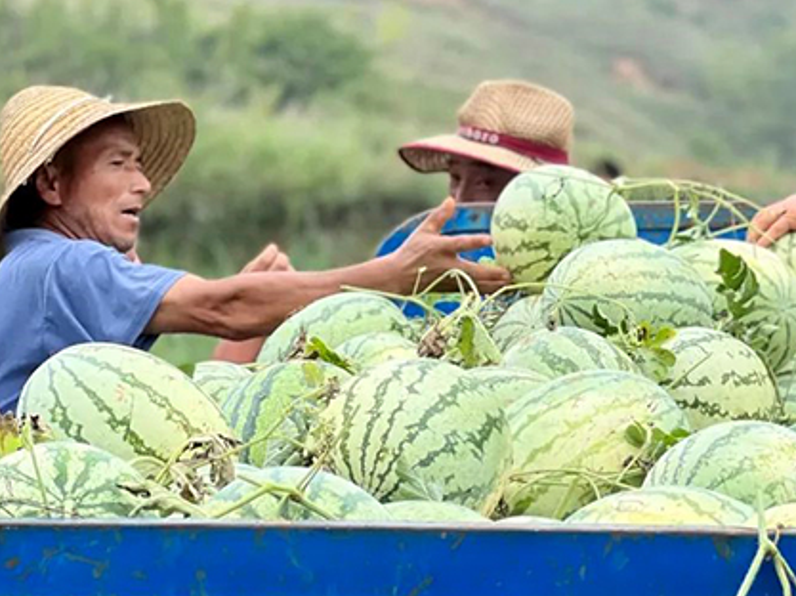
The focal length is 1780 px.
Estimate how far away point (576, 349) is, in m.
3.004
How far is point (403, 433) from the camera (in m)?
2.516
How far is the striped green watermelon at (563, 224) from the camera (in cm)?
394.9
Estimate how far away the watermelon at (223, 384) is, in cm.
336.9
